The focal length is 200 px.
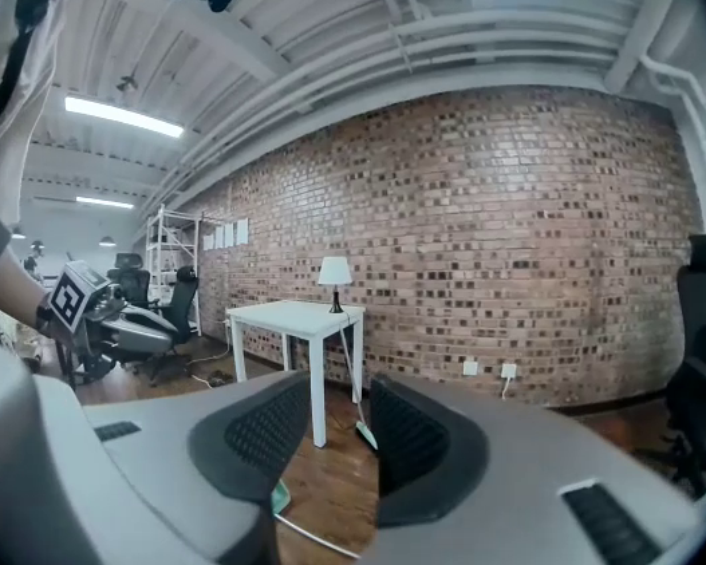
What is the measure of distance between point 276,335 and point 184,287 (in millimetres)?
1111

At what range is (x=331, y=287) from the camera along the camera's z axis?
1530 mm

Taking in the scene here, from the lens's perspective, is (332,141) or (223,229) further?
(223,229)

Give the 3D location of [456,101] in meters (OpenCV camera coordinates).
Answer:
(0.742, -1.259, 1.020)

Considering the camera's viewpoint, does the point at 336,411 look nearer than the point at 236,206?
Yes

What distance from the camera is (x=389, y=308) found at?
4.436 feet

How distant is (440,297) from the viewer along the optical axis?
120.6 centimetres

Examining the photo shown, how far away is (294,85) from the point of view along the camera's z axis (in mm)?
1200

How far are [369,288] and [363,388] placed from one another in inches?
30.45

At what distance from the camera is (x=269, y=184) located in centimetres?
179.1

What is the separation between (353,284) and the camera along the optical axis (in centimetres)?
145.7

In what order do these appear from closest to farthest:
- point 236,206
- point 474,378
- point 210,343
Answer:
point 474,378 → point 236,206 → point 210,343

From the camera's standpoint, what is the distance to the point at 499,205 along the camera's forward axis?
1.01 m

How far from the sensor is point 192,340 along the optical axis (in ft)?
7.59

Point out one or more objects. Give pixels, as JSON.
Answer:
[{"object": "dustpan", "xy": [280, 497]}]

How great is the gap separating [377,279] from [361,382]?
76.3cm

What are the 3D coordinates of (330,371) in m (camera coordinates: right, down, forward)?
(-0.182, 0.732, 1.586)

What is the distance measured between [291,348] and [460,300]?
1.40 meters
